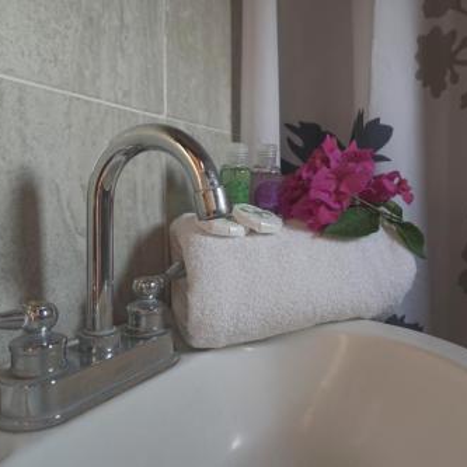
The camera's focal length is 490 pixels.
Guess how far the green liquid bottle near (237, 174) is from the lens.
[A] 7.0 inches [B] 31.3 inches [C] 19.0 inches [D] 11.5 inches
[C] 19.0 inches
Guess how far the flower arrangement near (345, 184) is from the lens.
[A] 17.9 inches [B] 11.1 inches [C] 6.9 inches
[A] 17.9 inches
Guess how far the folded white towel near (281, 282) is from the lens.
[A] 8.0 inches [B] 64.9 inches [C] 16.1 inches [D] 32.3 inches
[C] 16.1 inches
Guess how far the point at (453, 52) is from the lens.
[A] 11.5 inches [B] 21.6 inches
[B] 21.6 inches
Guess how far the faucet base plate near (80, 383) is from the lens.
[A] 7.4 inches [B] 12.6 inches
[B] 12.6 inches
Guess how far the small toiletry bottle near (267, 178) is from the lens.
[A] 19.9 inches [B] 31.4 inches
[A] 19.9 inches
